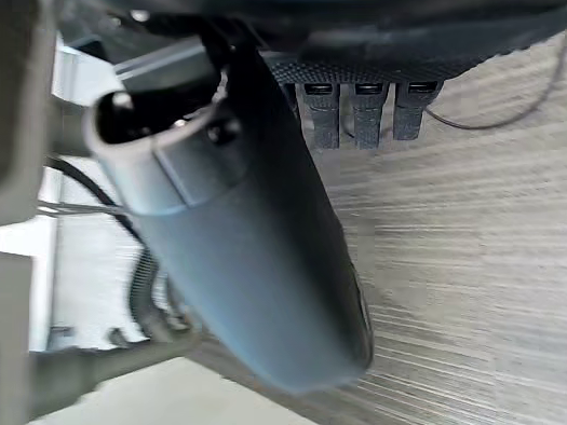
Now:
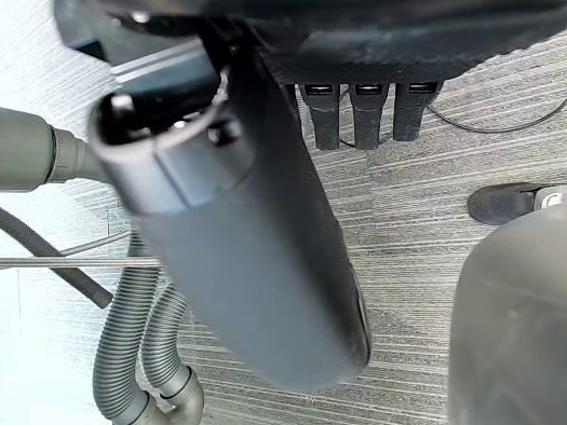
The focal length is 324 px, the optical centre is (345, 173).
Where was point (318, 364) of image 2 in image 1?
on the gripper
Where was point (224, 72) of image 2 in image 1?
on the gripper
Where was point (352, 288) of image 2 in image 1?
on the gripper
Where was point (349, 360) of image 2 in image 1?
on the gripper
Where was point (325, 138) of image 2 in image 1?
on the gripper
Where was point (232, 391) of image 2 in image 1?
hidden
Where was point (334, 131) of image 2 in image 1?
on the gripper
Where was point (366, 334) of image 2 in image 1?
on the gripper
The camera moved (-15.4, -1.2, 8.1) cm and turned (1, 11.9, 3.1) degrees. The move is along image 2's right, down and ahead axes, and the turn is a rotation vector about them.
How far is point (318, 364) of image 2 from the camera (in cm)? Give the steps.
In image 1: it moves with the camera, so can't triangulate
Depth by eye ≈ 7.0 cm
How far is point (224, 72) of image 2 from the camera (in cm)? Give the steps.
In image 1: it moves with the camera, so can't triangulate
Depth by eye ≈ 5.2 cm
